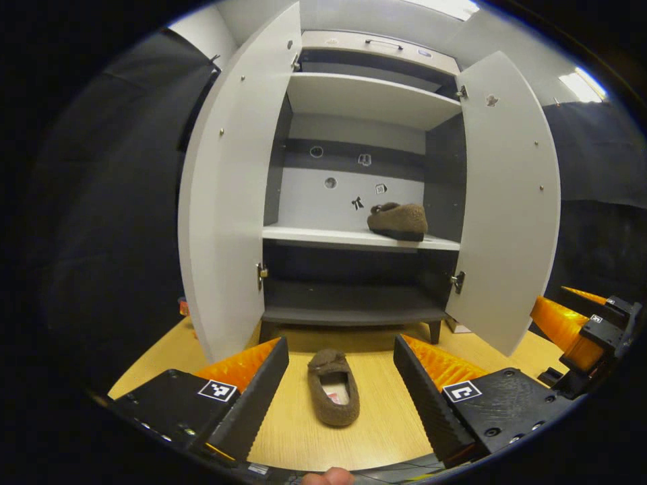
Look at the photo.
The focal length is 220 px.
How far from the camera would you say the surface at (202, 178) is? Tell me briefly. Maybe 19.2 cm.
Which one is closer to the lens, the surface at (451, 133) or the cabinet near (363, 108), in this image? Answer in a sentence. The surface at (451, 133) is nearer the lens.
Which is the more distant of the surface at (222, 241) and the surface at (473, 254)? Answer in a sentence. I think the surface at (473, 254).
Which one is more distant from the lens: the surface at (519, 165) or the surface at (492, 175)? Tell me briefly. The surface at (492, 175).
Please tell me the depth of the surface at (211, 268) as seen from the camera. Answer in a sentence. The camera is 23.3 cm from the surface at (211, 268).
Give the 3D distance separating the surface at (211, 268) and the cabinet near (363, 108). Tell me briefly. approx 61.8 cm
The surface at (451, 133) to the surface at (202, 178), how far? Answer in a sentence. My estimate is 59.6 cm.
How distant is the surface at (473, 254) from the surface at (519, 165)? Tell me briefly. Looks like 23.2 cm.
